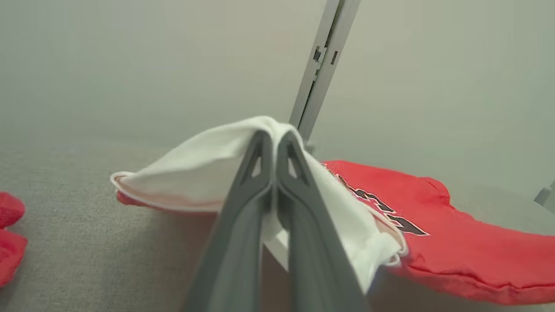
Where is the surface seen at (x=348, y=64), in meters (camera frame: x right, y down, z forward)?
(0.184, -0.236, 0.765)

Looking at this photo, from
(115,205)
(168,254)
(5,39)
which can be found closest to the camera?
(168,254)

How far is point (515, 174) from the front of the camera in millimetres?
1113

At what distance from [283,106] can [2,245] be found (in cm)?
65.1

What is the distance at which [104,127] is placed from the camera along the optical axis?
2.314 ft

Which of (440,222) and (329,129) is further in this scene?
(329,129)

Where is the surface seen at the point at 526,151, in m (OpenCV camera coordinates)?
(0.870, -0.016, 1.067)

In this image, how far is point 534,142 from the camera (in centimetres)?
105.3

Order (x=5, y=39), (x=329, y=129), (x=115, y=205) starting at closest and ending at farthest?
(x=115, y=205) < (x=5, y=39) < (x=329, y=129)

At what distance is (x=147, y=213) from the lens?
295 mm

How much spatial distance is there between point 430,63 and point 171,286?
0.840 meters

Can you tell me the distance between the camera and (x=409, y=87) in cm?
83.8

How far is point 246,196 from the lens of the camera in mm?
80

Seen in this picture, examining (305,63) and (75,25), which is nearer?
(75,25)

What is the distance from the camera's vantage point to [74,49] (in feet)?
1.974

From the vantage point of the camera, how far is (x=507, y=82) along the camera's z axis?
90.0 cm

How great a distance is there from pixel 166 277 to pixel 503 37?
1020 mm

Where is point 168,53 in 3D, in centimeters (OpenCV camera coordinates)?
(-24.7, -23.2, 65.2)

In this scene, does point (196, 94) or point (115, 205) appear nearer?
point (115, 205)

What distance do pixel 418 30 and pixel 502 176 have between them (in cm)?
68.6

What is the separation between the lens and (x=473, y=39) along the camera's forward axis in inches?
31.80

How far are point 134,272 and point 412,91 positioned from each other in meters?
0.827

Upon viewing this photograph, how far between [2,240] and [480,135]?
1.157 metres
